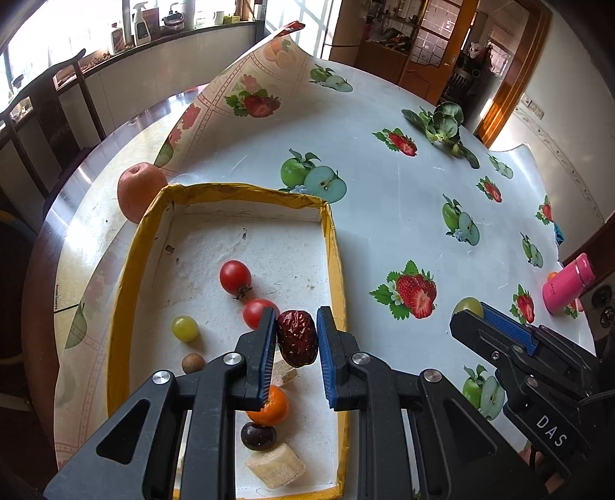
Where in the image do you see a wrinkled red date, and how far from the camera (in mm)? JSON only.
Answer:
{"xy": [297, 339], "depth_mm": 109}

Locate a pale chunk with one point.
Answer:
(276,465)

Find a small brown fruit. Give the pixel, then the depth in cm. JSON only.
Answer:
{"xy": [192, 362], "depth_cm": 16.4}

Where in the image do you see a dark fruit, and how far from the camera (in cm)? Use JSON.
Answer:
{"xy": [258, 437], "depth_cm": 13.9}

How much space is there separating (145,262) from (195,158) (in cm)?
17.7

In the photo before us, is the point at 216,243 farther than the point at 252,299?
Yes

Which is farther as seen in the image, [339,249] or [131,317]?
[339,249]

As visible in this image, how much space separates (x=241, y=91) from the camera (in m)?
0.32

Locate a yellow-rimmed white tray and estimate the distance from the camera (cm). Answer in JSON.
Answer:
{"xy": [331, 239], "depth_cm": 22.9}

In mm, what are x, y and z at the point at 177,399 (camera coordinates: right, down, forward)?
(-41, 51, 63)

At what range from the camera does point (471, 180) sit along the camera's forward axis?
370mm

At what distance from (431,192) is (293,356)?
34.0 cm

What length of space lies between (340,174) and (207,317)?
247 mm

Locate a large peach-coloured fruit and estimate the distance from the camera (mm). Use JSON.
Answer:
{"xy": [140, 192], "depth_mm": 214}

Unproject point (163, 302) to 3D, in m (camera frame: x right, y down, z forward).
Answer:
(-0.130, 0.050, 0.203)

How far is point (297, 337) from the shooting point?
109 mm

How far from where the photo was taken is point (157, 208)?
0.691 ft

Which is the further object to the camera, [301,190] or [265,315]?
[301,190]

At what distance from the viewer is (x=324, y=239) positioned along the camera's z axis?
0.26 metres

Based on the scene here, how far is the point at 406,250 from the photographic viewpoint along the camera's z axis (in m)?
0.28

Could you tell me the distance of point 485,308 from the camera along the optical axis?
0.12 meters

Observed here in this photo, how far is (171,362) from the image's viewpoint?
177 mm

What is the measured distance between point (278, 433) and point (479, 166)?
24.07 inches
